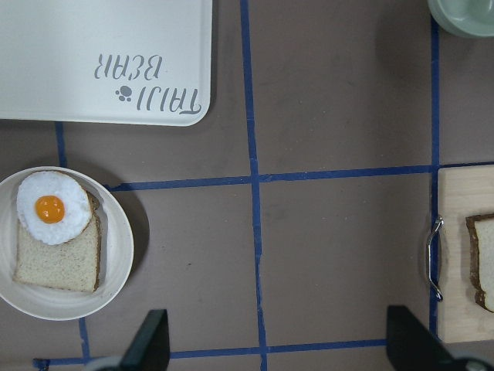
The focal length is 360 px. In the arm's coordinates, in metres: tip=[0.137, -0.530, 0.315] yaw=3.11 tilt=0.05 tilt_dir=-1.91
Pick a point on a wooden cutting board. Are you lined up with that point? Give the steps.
Wooden cutting board: at (465, 187)
Spot straight below the gripper: (255, 215)
Offset right in the image ≈ 0.269 m
Offset up in the image ≈ 0.032 m
Image right, in the arm's axes = (cos(yaw), sin(yaw)) = (cos(3.11), sin(3.11)) = (-1.000, 0.032)
Image up, in the arm's axes = (-sin(yaw), cos(yaw)) = (-0.032, -1.000)
Move = offset right × image right + offset up × image up = 0.269 × (-1.000, 0.032) + 0.032 × (-0.032, -1.000) = (-0.270, -0.023) m
Goal = tip + move = (0.137, -0.530) + (-0.270, -0.023) = (-0.133, -0.553) m
Distance to move = √((-0.270)² + (-0.023)²) = 0.271 m
Lined up (within 0.02 m)? 0.271 ≥ 0.02, so no
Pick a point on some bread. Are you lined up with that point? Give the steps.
Bread: at (479, 224)
Spot straight below the gripper: (255, 215)
Offset right in the image ≈ 0.283 m
Offset up in the image ≈ -0.015 m
Image right, in the arm's axes = (cos(yaw), sin(yaw)) = (cos(3.11), sin(3.11)) = (-1.000, 0.032)
Image up, in the arm's axes = (-sin(yaw), cos(yaw)) = (-0.032, -1.000)
Move = offset right × image right + offset up × image up = 0.283 × (-1.000, 0.032) + (-0.015) × (-0.032, -1.000) = (-0.283, 0.024) m
Goal = tip + move = (0.137, -0.530) + (-0.283, 0.024) = (-0.146, -0.506) m
Distance to move = √((-0.283)² + 0.024²) = 0.284 m
Lined up (within 0.02 m)? 0.284 ≥ 0.02, so no
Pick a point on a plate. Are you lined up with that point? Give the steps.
Plate: at (45, 303)
Spot straight below the gripper: (255, 215)
Offset right in the image ≈ -0.279 m
Offset up in the image ≈ -0.111 m
Image right, in the arm's axes = (cos(yaw), sin(yaw)) = (cos(3.11), sin(3.11)) = (-1.000, 0.032)
Image up, in the arm's axes = (-sin(yaw), cos(yaw)) = (-0.032, -1.000)
Move = offset right × image right + offset up × image up = -0.279 × (-1.000, 0.032) + (-0.111) × (-0.032, -1.000) = (0.283, 0.102) m
Goal = tip + move = (0.137, -0.530) + (0.283, 0.102) = (0.420, -0.428) m
Distance to move = √(0.283² + 0.102²) = 0.301 m
Lined up (within 0.02 m)? 0.301 ≥ 0.02, so no
